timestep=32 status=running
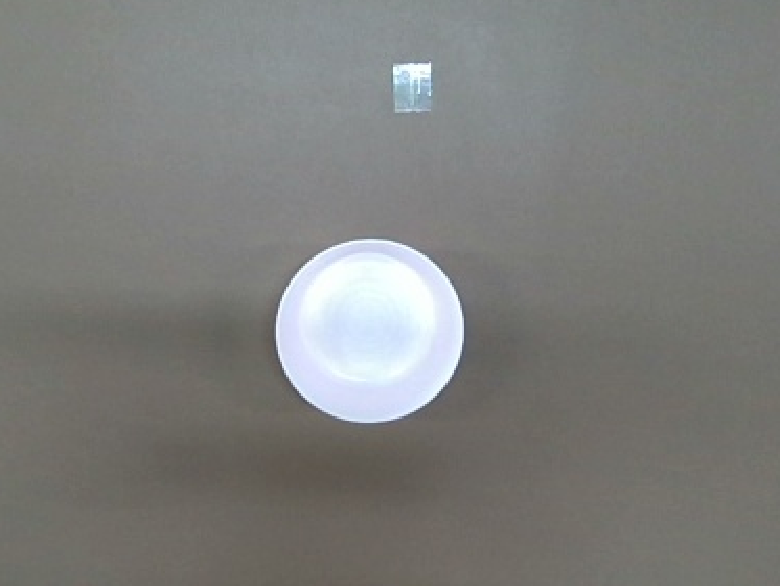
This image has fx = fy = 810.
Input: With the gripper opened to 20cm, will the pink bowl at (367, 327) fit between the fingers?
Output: yes
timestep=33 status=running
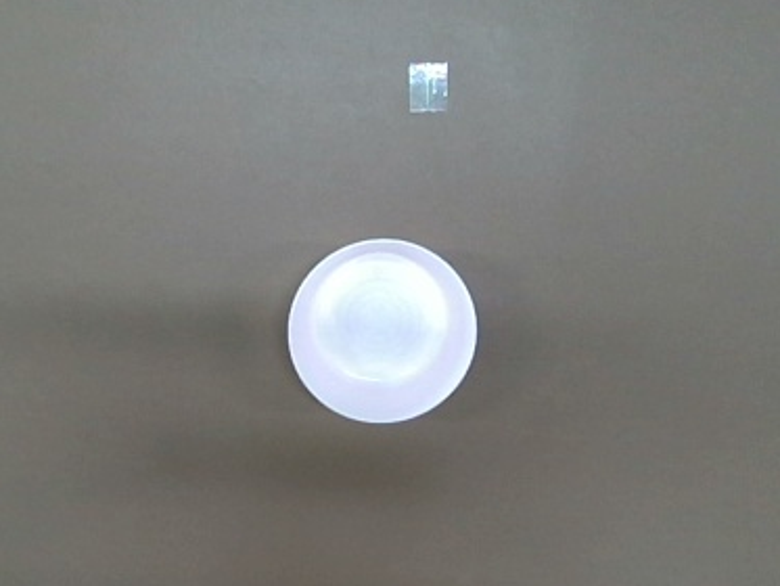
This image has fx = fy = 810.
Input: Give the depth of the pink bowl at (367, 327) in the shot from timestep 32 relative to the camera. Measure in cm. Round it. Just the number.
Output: 56
